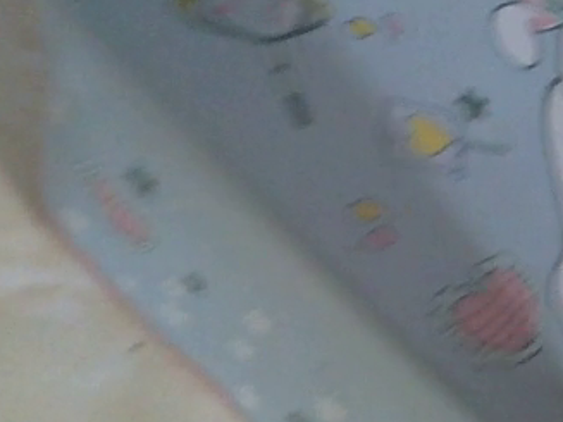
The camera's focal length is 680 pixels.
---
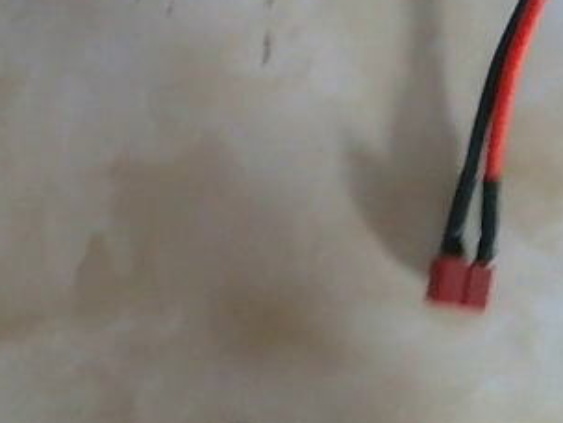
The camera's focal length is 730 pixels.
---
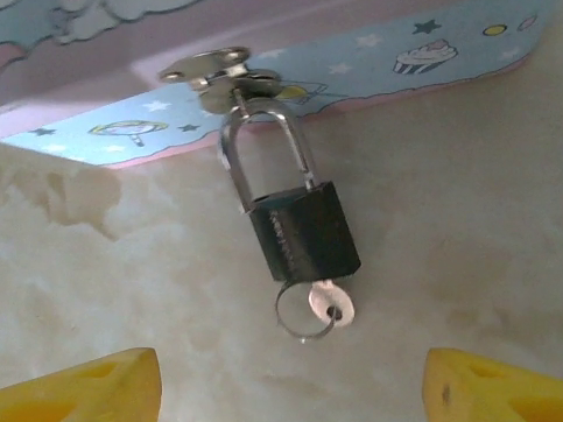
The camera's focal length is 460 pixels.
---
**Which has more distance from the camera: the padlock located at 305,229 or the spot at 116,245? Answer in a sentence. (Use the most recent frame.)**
The spot at 116,245 is farther.

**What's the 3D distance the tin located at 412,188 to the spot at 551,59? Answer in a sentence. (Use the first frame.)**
That's roughly 0.045 m.

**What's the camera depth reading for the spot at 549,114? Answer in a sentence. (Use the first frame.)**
Its depth is about 0.116 m.

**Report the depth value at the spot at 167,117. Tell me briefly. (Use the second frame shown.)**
Roughly 0.174 m.

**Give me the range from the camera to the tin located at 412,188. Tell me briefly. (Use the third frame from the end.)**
Maybe 0.098 m.

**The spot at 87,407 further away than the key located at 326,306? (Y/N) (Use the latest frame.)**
N

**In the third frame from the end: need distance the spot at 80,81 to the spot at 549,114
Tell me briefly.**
Close to 0.077 m.

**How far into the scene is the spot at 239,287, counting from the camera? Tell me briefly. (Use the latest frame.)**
Around 0.167 m.

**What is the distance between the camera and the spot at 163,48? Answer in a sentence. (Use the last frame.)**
It's about 0.097 m away.

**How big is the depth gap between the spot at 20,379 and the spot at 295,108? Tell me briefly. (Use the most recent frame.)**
Roughly 0.048 m.

